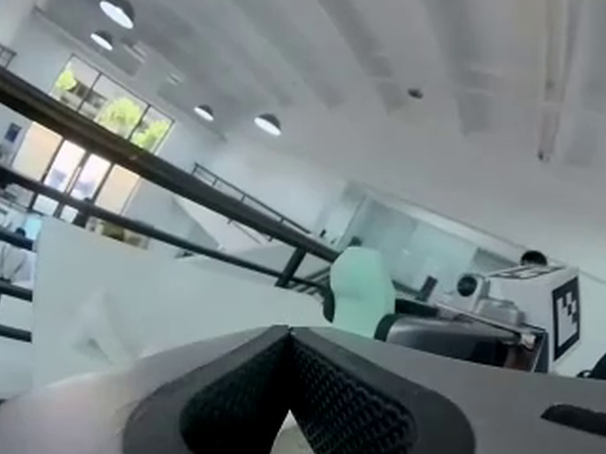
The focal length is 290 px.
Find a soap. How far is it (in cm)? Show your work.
Location: (358, 285)
Edges: (330, 277), (394, 301)
Span in pixels = sqrt((394 - 330)^2 + (301 - 277)^2) = 68 px
Physical span ≈ 4.1 cm
Distance = focal length * physical span / span in pixels = 290 * 4.1 / 68 = 17.5 cm
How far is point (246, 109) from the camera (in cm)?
703.5
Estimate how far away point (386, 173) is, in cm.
474.6
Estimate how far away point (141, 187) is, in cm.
638.3
